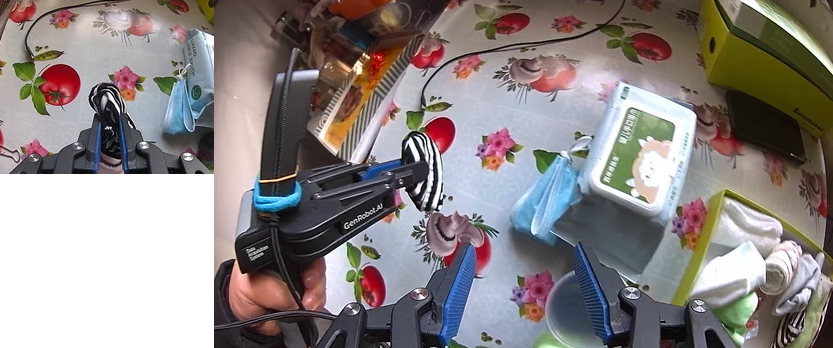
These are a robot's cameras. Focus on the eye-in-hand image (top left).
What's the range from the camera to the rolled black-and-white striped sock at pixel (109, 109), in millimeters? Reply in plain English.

From the lens, the rolled black-and-white striped sock at pixel (109, 109) is about 109 millimeters away.

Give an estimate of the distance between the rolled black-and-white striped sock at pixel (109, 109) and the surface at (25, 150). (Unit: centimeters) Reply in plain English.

Between the rolled black-and-white striped sock at pixel (109, 109) and the surface at (25, 150), the distance is 17.0 centimeters.

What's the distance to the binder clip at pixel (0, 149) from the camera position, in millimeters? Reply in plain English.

Relative to the camera, the binder clip at pixel (0, 149) sits at a depth of 176 millimeters.

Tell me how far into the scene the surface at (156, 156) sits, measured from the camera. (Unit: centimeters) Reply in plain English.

In camera coordinates, the surface at (156, 156) has a depth of 6.9 centimeters.

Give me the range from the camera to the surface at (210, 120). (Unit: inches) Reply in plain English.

The surface at (210, 120) is at a depth of 7.2 inches.

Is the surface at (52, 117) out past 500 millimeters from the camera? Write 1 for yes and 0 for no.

0

